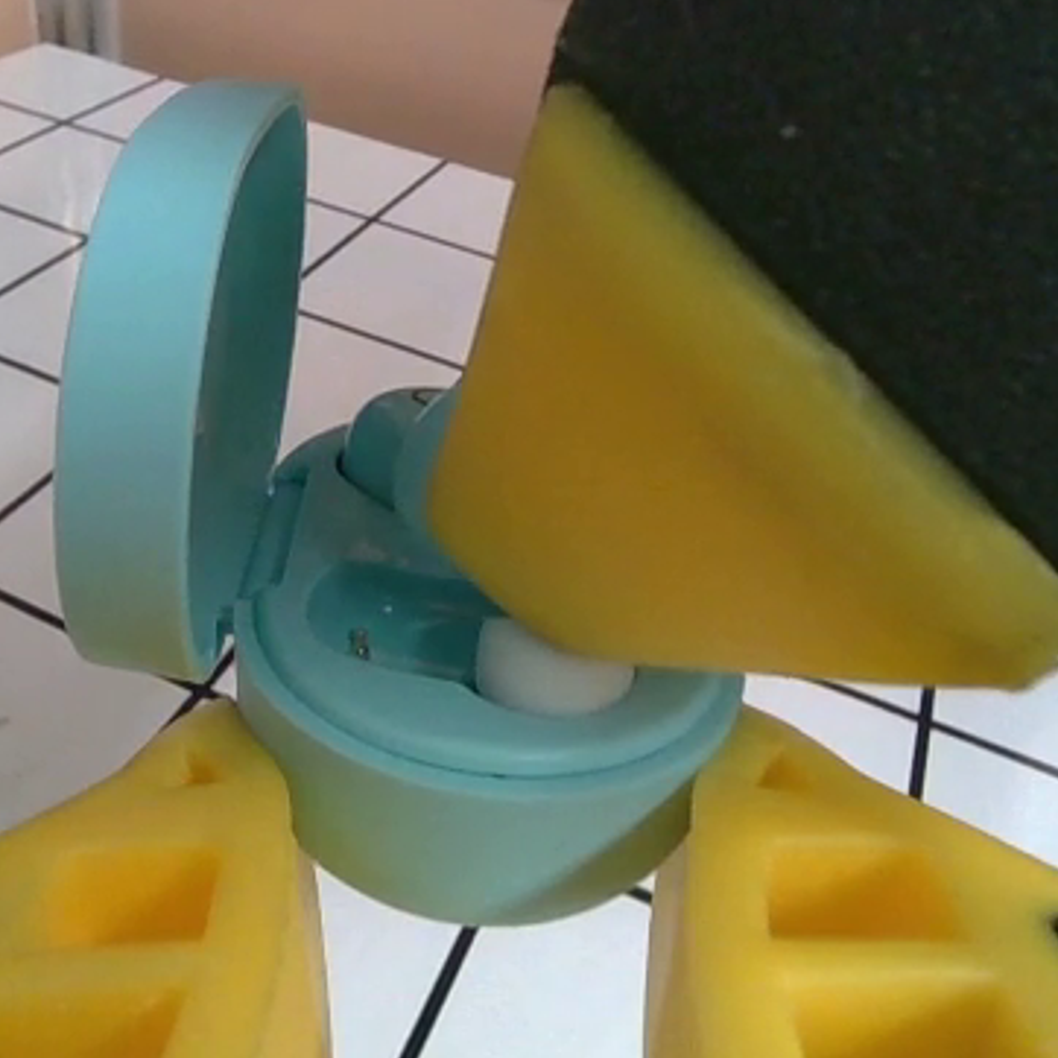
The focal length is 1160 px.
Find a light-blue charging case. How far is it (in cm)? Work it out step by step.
Position in the image: (457, 808)
Opposite edges: (88, 243), (591, 904)
Apparent size = sqrt((591 - 88)**2 + (904 - 243)**2) = 831 px
Physical size ~ 5.5 cm
Depth = focal length * physical size / apparent size = 1160 * 5.5 / 831 = 7.7 cm
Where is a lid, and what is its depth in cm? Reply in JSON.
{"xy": [185, 305], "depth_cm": 6.5}
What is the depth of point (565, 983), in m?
0.279
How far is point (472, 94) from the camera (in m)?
0.717
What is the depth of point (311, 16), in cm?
73.6
